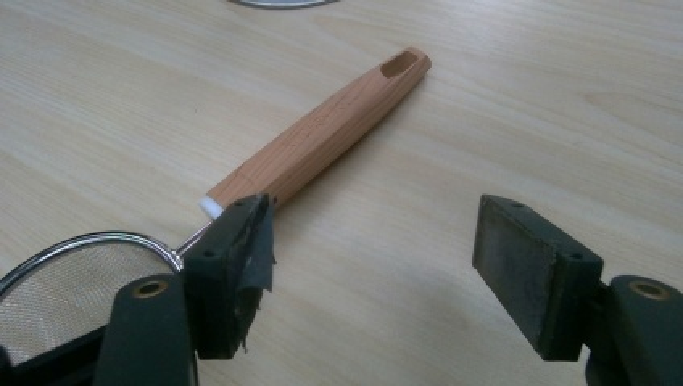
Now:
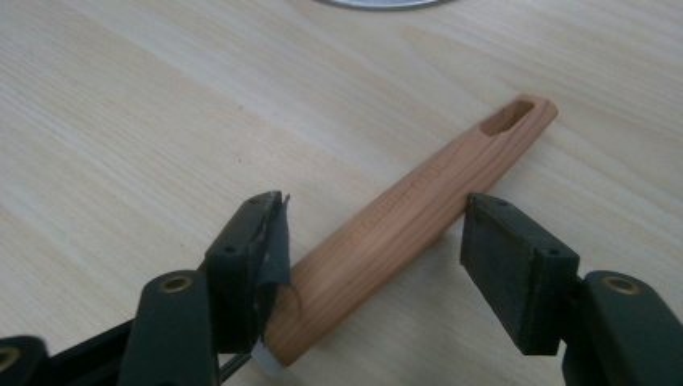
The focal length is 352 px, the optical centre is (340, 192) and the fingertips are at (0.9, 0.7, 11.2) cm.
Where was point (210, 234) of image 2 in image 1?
[172, 158]
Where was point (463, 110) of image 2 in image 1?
[360, 62]
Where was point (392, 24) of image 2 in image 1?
[306, 15]
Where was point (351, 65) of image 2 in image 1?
[277, 43]
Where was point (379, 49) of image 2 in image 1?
[296, 31]
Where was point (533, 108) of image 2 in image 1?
[418, 59]
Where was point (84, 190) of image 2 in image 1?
[79, 142]
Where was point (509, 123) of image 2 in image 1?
[401, 69]
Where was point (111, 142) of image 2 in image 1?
[100, 110]
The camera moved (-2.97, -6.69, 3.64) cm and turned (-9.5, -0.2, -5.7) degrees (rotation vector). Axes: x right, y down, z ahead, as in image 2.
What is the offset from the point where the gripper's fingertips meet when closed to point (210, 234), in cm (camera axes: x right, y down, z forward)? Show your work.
Same point in image 1: (172, 158)
Lens distortion: small
Without the rotation = (172, 158) rotated by (9.5, 0.2, 5.7) degrees = (175, 80)
Parallax in y = 80 − 234 = -154 px
Pixels from centre = 80 − 192 = -112 px
Depth = (focal length × move down − pixels from centre × move ahead) ÷ parallax = (352 × (-6.69) − (-112) × 3.64) ÷ (-154) = (-2354.88 − (-407.68)) ÷ (-154) = -1947.2 ÷ (-154) = 12.6 cm
Right of the camera = (x − centre x) × depth ÷ focal length = (210 − 340) × 12.6 ÷ 352 = -4.7 cm
Down from the camera = (y − centre y) × depth ÷ focal length = (234 − 192) × 12.6 ÷ 352 = 1.5 cm
From the fingertips = (right, down, depth) − fingertips = (-4.7, 1.5, 12.6) − (0.9, 0.7, 11.2) = (-5.6, 0.8, 1.4) cm
Between the fingers? no
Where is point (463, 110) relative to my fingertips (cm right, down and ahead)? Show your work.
Same point in image 1: (360, 62)
Lens distortion: small
Without the rotation = (360, 62) rotated by (9.5, 0.2, 5.7) degrees = (380, -6)
Parallax in y = -6 − 110 = -116 px
Pixels from centre = -6 − 192 = -198 px
Depth = (focal length × move down − pixels from centre × move ahead) ÷ parallax = (352 × (-6.69) − (-198) × 3.64) ÷ (-116) = (-2354.88 − (-720.72)) ÷ (-116) = -1634.16 ÷ (-116) = 14.1 cm
Right of the camera = (x − centre x) × depth ÷ focal length = (463 − 340) × 14.1 ÷ 352 = 4.9 cm
Down from the camera = (y − centre y) × depth ÷ focal length = (110 − 192) × 14.1 ÷ 352 = -3.3 cm
From the fingertips = (right, down, depth) − fingertips = (4.9, -3.3, 14.1) − (0.9, 0.7, 11.2) = (4.0, -4.0, 2.9) cm
Between the fingers? no
